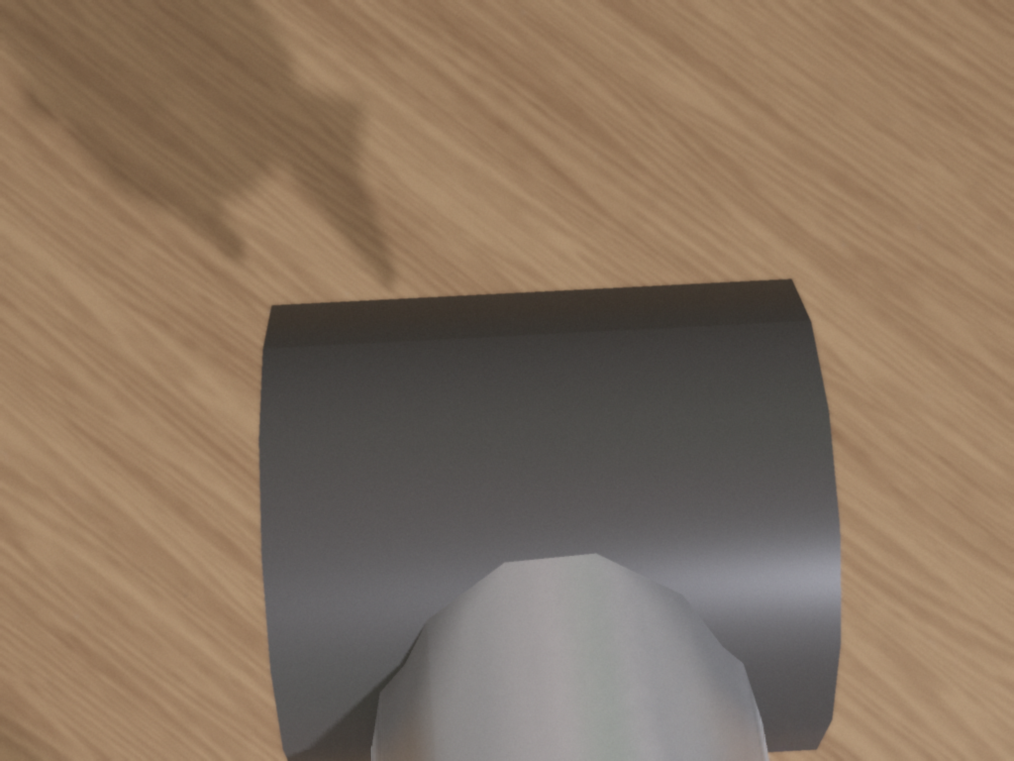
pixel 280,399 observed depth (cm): 24.0
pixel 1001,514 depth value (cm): 78.6
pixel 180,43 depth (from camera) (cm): 83.7
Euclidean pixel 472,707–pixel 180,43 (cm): 65.6
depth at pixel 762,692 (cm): 24.2
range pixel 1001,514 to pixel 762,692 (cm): 57.2
